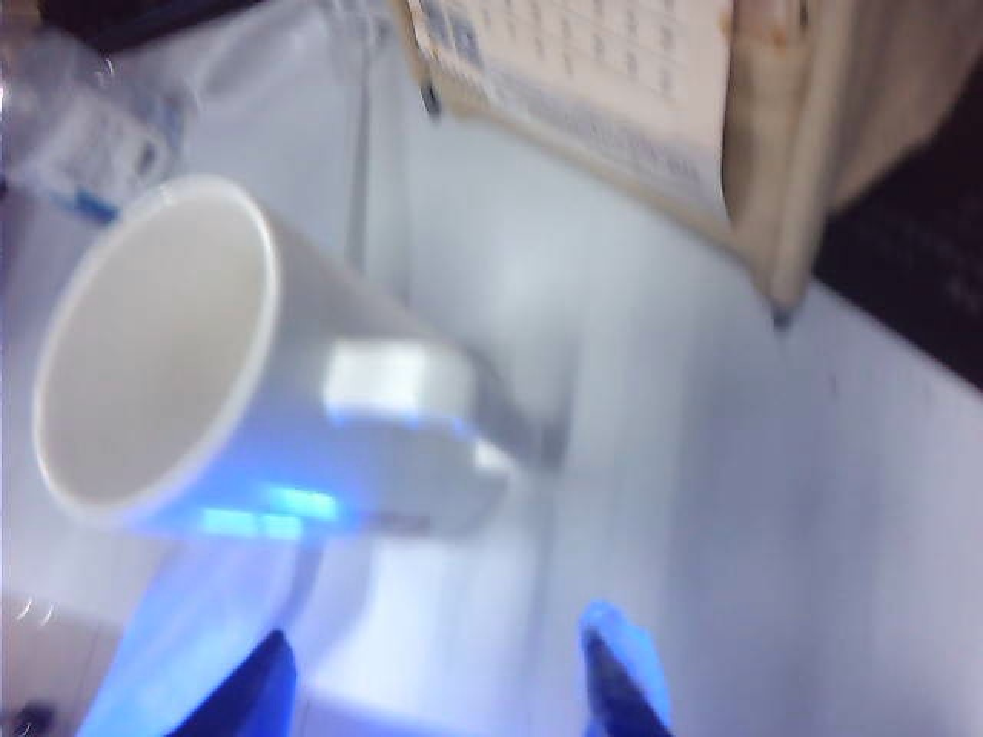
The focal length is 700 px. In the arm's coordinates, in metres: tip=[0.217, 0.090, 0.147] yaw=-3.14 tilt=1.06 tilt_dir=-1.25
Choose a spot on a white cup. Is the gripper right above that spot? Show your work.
White cup: pixel (209, 380)
Where the gripper would land: (693, 669)
Gap right in the image ~ -0.109 m
Gap up in the image ~ 0.072 m
Image right, in the arm's axes = (cos(yaw), sin(yaw)) = (cos(-3.14), sin(-3.14)) = (-1.000, -0.002)
Image up, in the arm's axes = (-sin(yaw), cos(yaw)) = (0.002, -1.000)
Move = gap right * image right + gap up * image up = -0.109 * (-1.000, -0.002) + 0.072 * (0.002, -1.000) = (0.109, -0.072) m
Goal = tip + move = (0.217, 0.090) + (0.109, -0.072) = (0.326, 0.018) m
Length of the move = sqrt(0.109**2 + (-0.072)**2) = 0.131 m
Lined up (within 0.02 m)? 0.131 >= 0.02, so no
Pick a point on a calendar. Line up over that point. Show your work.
Calendar: pixel (622, 77)
Where the gripper would land: (693, 669)
Gap right in the image ~ 0.013 m (as if seen from straight overhead; perspective puts the point's pixel left of the landing spot)
Gap up in the image ~ 0.147 m
Image right, in the arm's axes = (cos(yaw), sin(yaw)) = (cos(-3.14), sin(-3.14)) = (-1.000, -0.002)
Image up, in the arm's axes = (-sin(yaw), cos(yaw)) = (0.002, -1.000)
Move = gap right * image right + gap up * image up = 0.013 * (-1.000, -0.002) + 0.147 * (0.002, -1.000) = (-0.013, -0.147) m
Goal = tip + move = (0.217, 0.090) + (-0.013, -0.147) = (0.204, -0.057) m
Length of the move = sqrt((-0.013)**2 + (-0.147)**2) = 0.148 m
Lined up before moving (within 0.02 m)? 0.148 >= 0.02, so no
